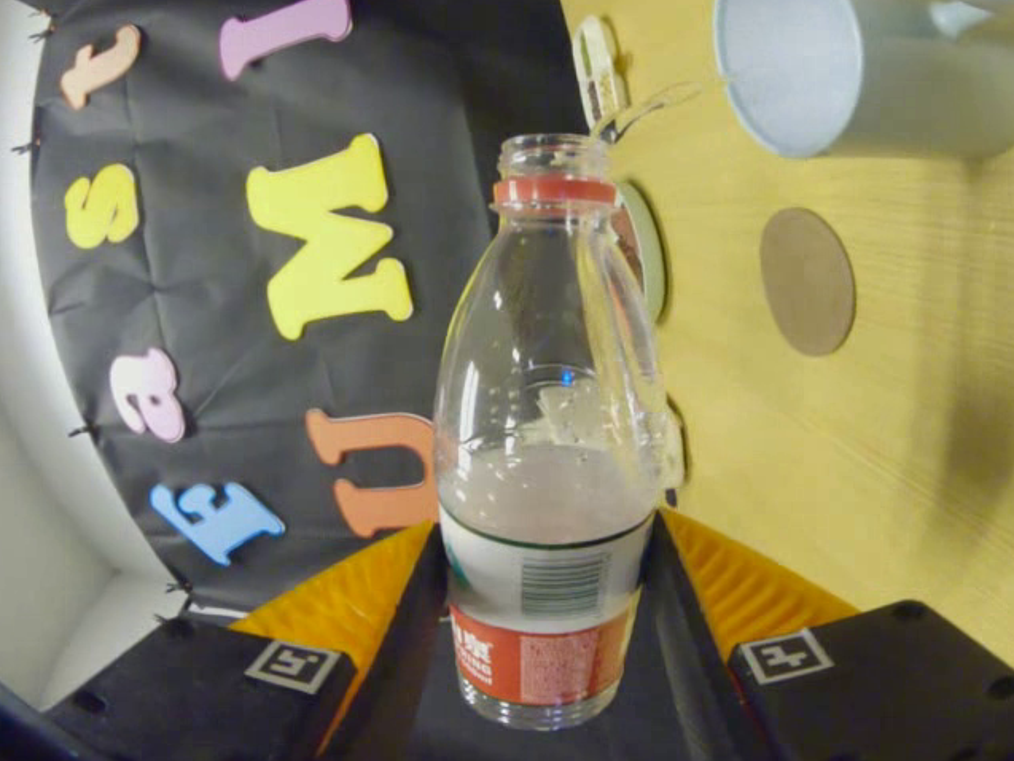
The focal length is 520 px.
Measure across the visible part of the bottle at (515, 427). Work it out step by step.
Actual size ≈ 5.1 cm
Opposite edges: (433, 418), (654, 443)
Size in the image = √((654 - 433)² + (443 - 418)²) = 222 px
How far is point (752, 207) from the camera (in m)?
0.355
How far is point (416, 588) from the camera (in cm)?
10.5
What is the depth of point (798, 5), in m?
0.108
